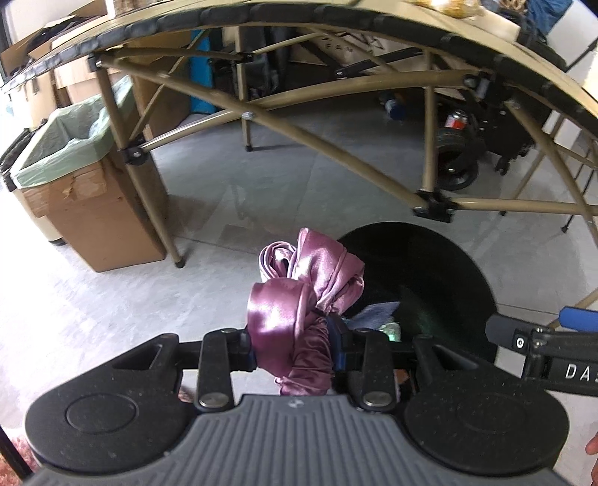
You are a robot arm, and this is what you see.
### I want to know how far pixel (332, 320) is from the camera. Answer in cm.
about 12.7cm

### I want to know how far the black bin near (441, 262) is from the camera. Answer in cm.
about 31.7cm

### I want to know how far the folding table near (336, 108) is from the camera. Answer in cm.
about 98.1cm

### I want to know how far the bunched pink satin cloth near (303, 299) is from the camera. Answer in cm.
about 12.5cm

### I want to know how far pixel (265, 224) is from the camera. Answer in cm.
about 65.6cm

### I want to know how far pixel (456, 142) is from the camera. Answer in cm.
about 62.7cm

